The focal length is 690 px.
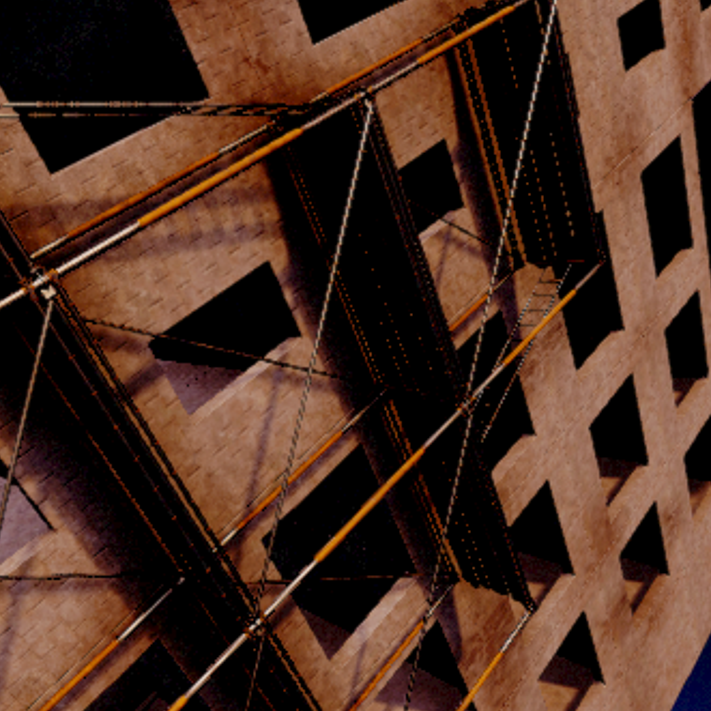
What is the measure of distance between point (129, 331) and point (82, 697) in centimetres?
421

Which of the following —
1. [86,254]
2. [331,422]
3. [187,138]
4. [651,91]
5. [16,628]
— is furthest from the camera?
[651,91]

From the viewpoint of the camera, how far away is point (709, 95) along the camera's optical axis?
20.6 metres

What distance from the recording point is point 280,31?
8863 millimetres

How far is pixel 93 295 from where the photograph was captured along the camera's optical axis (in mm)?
7300

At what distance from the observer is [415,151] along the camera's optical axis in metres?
10.7

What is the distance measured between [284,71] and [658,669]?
19.0 metres

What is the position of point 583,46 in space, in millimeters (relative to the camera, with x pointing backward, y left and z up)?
(-13844, -4222, 5708)

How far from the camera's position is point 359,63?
387 inches

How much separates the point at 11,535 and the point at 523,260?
9640mm

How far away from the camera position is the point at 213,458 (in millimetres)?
8468

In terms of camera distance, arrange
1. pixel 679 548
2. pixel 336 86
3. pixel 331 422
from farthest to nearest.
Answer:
pixel 679 548, pixel 331 422, pixel 336 86

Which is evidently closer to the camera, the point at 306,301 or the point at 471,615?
the point at 306,301

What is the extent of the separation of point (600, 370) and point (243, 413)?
952 cm

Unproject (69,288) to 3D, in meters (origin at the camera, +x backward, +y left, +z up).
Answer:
(-7.12, 3.00, 0.66)

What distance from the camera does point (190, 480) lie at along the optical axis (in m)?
8.23

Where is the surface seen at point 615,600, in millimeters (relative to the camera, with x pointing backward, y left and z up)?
(-17037, -6461, -6194)

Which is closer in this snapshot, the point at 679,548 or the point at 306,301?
the point at 306,301

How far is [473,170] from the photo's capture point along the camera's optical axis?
11766 mm

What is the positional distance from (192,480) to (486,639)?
25.6 feet

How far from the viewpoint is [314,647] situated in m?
9.88

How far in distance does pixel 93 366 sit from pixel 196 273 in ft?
9.32

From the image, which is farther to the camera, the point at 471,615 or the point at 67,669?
the point at 471,615
